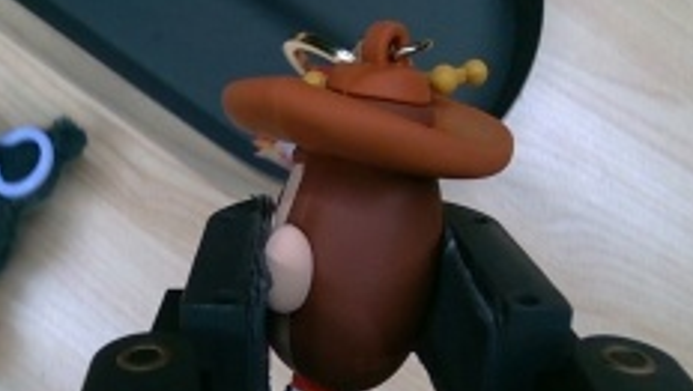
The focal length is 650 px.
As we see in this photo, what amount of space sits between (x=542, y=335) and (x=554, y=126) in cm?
24.1

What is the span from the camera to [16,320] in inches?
10.54

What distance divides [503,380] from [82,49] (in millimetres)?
257

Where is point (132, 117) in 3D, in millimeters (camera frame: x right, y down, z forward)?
(-93, -34, 278)

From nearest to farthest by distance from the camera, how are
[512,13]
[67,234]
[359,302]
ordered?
1. [359,302]
2. [67,234]
3. [512,13]

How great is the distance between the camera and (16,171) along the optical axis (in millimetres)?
237

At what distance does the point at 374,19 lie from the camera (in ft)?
0.95

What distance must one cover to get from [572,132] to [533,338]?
0.799ft

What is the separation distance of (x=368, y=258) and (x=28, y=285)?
236 mm

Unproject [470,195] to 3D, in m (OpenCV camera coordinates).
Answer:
(0.054, 0.000, 0.290)

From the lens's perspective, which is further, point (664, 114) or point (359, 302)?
point (664, 114)

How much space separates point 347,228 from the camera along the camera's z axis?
0.269 ft

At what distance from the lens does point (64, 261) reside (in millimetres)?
271

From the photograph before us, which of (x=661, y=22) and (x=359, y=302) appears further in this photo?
(x=661, y=22)

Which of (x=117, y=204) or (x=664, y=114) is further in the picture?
(x=664, y=114)

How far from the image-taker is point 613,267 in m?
0.30

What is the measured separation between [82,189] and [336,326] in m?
0.22

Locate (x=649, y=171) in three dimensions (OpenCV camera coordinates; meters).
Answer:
(0.134, -0.010, 0.300)

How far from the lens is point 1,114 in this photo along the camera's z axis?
0.892 ft

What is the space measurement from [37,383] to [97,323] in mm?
37

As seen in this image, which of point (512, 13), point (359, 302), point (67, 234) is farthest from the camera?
point (512, 13)

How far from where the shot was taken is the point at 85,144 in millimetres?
253

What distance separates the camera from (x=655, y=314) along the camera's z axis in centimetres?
29.6
